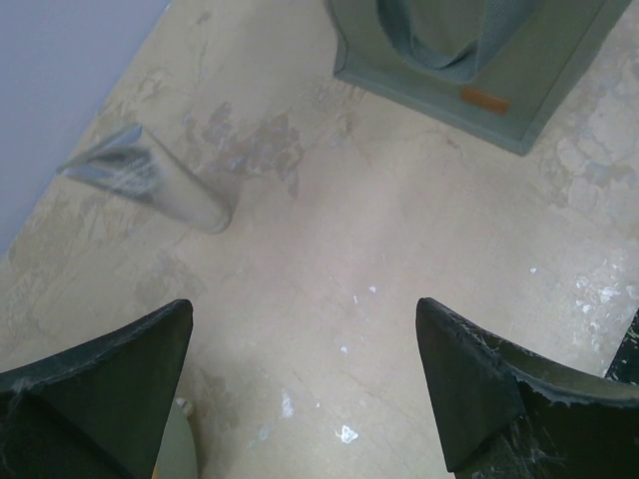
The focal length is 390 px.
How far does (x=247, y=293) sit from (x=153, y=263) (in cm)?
13.4

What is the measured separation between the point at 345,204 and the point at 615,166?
0.286m

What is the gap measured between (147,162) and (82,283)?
0.270 meters

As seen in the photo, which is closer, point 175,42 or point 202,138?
point 202,138

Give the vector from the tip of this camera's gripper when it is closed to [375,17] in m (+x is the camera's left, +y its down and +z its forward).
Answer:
(-0.046, -0.190, 0.133)

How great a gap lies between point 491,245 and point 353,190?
0.162 m

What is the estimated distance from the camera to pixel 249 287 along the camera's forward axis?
1.487 feet

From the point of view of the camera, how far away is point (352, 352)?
0.414m

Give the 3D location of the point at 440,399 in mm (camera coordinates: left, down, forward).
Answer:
(-36, 48, 119)

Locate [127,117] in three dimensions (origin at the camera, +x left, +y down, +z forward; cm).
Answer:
(27.9, -17.8, 54.5)

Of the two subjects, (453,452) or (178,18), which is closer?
(453,452)

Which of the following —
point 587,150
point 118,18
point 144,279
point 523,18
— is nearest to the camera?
point 523,18

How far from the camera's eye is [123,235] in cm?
50.4

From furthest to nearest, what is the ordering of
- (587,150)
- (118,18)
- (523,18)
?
1. (118,18)
2. (587,150)
3. (523,18)

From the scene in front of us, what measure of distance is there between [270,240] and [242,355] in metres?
0.135

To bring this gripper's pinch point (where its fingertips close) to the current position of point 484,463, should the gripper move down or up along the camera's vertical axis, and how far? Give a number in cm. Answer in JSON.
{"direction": "down", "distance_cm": 2.6}

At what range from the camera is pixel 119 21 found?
0.531 meters

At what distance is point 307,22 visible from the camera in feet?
1.696

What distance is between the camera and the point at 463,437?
0.331 ft

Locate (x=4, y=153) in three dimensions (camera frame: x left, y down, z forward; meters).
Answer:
(0.406, -0.114, 0.488)

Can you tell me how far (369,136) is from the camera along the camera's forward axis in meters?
0.463

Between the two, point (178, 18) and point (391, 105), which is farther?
point (178, 18)

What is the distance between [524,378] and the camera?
0.074 meters

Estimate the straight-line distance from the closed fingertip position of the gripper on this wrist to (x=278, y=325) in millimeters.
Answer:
300

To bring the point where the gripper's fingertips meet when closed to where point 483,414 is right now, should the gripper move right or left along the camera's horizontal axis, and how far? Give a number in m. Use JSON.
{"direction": "right", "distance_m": 0.045}

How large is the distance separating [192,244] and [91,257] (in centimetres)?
14.6

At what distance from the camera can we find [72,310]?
0.495 metres
